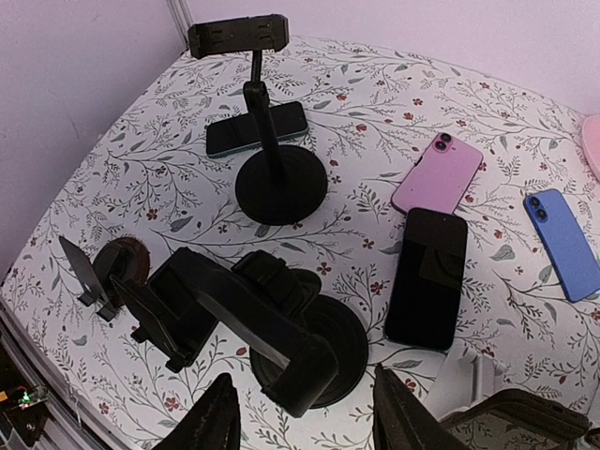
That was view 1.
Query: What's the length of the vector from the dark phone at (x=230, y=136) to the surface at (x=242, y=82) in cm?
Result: 14.5 cm.
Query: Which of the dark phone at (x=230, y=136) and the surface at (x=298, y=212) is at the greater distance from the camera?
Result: The dark phone at (x=230, y=136).
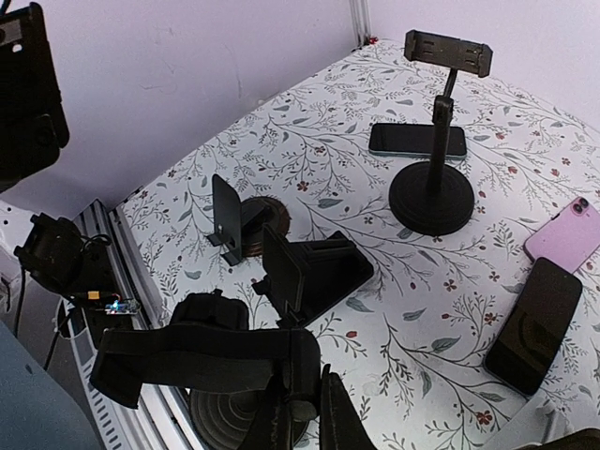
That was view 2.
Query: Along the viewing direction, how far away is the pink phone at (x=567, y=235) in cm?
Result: 30.0 cm.
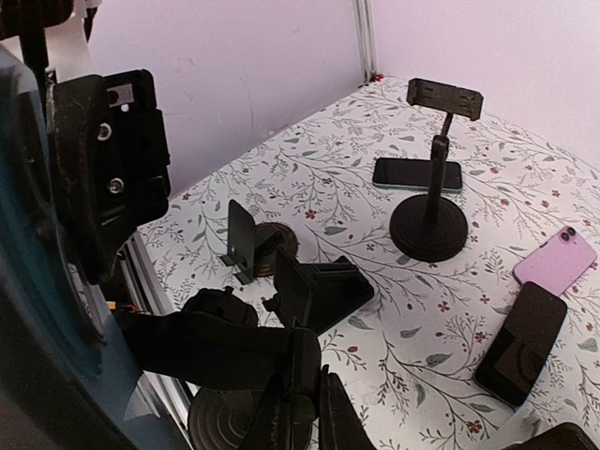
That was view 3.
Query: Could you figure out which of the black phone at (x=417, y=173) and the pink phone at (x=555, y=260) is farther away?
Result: The black phone.
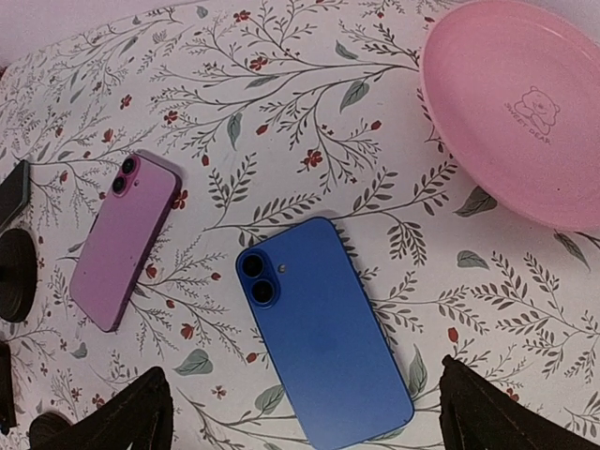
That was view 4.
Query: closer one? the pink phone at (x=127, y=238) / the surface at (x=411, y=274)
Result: The surface at (x=411, y=274).
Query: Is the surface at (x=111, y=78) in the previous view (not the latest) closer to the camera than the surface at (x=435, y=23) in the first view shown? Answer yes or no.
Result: Yes.
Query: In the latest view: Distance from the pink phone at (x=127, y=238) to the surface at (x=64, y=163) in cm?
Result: 15.4 cm.
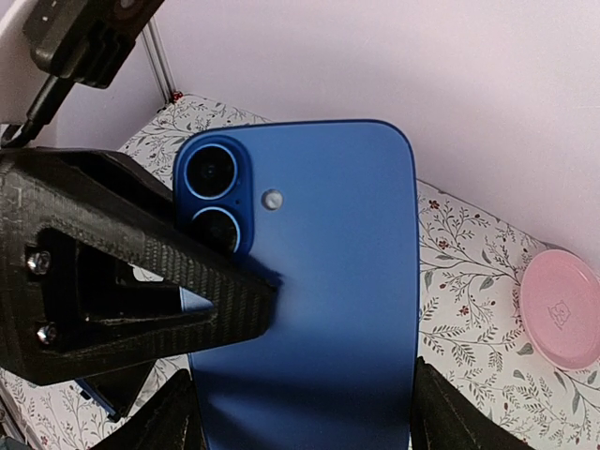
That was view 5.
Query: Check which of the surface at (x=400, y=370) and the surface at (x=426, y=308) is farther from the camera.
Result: The surface at (x=426, y=308).
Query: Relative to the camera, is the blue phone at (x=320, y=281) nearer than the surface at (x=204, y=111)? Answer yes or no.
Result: Yes.
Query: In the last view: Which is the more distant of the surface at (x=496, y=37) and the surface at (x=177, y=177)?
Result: The surface at (x=496, y=37).
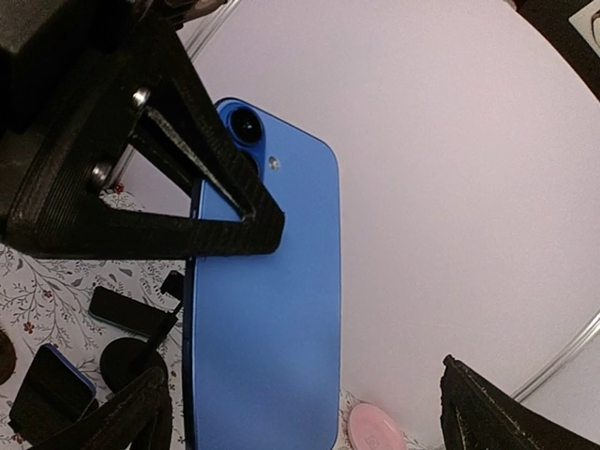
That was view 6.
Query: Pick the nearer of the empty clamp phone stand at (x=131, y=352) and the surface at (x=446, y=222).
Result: The empty clamp phone stand at (x=131, y=352).
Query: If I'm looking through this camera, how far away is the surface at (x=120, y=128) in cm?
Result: 6.3 cm.
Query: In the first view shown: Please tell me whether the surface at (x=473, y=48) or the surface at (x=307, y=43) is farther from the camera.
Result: The surface at (x=307, y=43).
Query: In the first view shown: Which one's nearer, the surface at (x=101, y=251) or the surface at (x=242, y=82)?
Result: The surface at (x=101, y=251).
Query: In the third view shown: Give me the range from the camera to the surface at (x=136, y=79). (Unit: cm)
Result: 11.5 cm.
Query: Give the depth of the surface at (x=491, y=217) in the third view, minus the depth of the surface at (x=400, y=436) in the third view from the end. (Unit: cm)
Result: 24.4 cm.
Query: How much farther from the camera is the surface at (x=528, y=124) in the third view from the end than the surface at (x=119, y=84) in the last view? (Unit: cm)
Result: 12.5 cm.
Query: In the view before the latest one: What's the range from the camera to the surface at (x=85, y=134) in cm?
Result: 57.5 cm.
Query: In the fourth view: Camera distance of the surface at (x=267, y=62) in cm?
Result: 24.7 cm.
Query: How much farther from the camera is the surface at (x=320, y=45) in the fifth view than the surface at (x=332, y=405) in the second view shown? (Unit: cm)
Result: 36.1 cm.
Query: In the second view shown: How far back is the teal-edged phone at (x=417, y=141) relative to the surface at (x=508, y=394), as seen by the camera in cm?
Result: 20.4 cm.
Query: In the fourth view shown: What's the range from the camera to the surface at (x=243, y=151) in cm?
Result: 23.2 cm.
